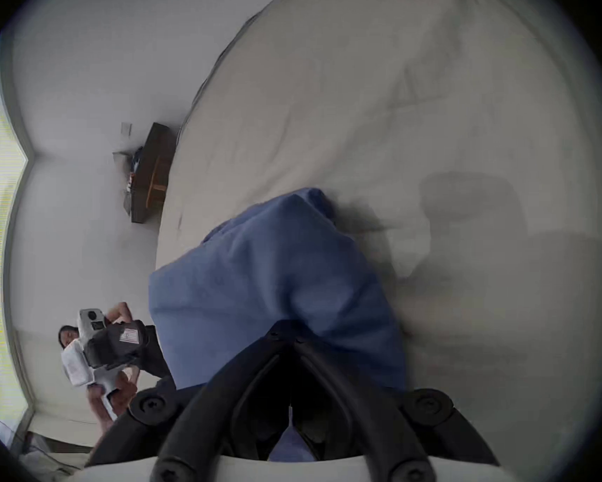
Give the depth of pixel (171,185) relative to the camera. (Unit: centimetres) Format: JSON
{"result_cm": 77.0}
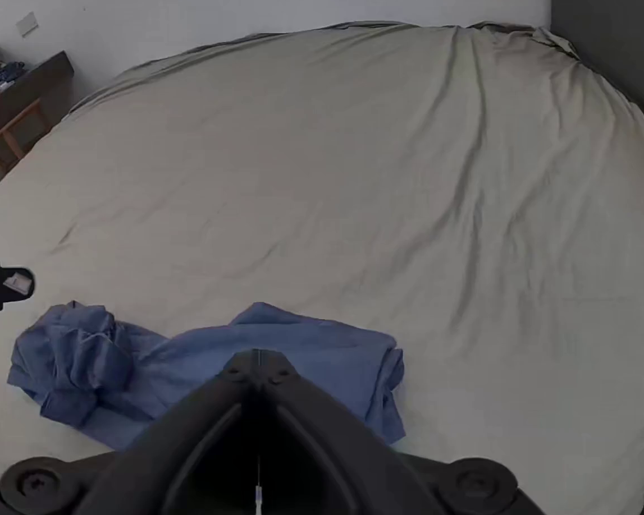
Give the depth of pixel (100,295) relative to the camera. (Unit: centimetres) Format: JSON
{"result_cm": 36.2}
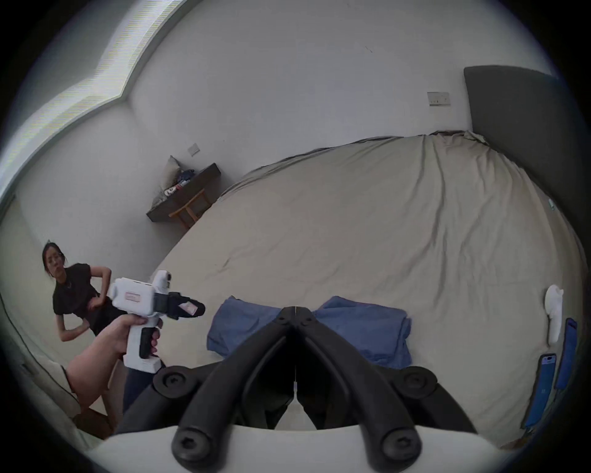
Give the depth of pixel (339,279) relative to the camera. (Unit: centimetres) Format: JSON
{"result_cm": 37.4}
